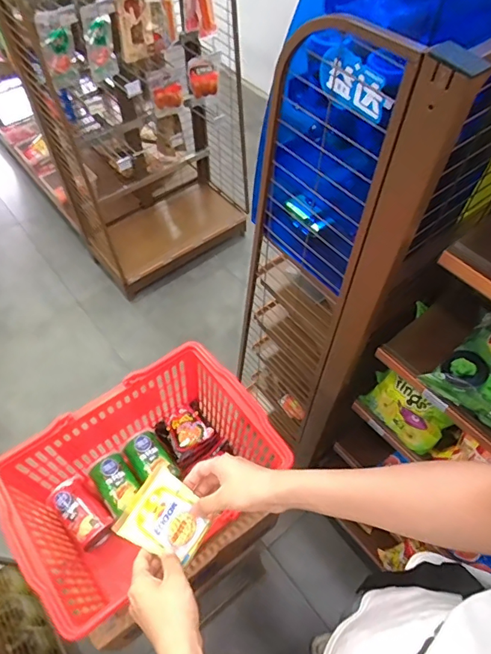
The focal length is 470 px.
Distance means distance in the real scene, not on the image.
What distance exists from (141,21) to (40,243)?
1147 mm

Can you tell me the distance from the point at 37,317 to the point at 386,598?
174.7 centimetres

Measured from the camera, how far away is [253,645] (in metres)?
1.37

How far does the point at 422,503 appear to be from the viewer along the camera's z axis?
48.1cm

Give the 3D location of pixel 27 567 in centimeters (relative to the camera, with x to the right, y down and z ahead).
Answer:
(-30.6, 33.7, 66.6)

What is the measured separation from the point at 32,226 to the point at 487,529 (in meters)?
2.35

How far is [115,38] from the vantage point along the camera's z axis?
137.8cm

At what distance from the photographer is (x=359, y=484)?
517 mm

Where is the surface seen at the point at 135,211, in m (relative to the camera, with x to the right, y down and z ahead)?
(-0.518, -0.544, 2.240)

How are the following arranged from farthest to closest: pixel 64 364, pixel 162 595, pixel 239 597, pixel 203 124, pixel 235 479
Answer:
pixel 203 124
pixel 64 364
pixel 239 597
pixel 235 479
pixel 162 595

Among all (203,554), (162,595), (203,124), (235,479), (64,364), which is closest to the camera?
(162,595)

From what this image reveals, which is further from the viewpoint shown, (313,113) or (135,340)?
(135,340)

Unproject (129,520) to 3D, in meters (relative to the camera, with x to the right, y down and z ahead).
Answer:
(-0.147, 0.244, 0.597)

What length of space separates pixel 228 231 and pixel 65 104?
81.3cm

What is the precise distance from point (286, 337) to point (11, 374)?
1224mm

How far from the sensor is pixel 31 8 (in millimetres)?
1298

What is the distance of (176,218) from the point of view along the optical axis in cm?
229.1

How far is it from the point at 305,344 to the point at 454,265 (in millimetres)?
394

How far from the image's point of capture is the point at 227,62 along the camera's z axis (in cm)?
171.0

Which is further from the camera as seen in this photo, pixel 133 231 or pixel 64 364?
pixel 133 231

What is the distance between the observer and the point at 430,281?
3.242ft

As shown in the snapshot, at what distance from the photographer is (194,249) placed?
6.937 ft

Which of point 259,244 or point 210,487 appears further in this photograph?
point 259,244
